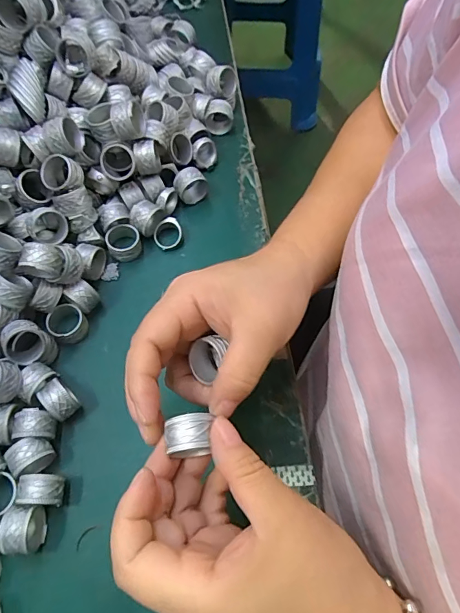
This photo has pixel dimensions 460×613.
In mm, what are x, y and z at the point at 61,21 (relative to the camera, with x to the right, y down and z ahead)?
(-143, -242, 359)

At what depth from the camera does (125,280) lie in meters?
0.351

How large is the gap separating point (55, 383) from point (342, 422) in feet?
0.619

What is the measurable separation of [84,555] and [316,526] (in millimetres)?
163

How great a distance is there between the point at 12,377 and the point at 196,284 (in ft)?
0.477

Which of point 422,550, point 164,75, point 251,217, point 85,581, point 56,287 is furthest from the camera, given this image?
point 164,75

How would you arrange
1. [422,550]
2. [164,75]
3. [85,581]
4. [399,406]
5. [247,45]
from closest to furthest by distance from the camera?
[422,550], [399,406], [85,581], [164,75], [247,45]

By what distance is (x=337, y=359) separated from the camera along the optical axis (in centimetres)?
24.7

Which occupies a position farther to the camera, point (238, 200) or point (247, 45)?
point (247, 45)

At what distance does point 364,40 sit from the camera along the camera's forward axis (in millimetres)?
1412

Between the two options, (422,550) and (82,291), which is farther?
(82,291)

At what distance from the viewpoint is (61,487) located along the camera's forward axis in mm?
260

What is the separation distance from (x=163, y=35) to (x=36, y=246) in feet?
0.987

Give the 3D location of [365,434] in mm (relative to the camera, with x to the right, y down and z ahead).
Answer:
(70, 67, 221)

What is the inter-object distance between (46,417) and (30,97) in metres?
0.235

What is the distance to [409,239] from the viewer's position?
203 millimetres

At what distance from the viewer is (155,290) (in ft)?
1.142

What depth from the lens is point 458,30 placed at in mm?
193

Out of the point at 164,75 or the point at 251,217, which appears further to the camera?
the point at 164,75

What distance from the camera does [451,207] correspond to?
18.4 centimetres

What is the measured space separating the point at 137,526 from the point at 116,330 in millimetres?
179

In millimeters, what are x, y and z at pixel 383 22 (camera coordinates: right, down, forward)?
(506, -940, 1434)

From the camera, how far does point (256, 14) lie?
129.7cm
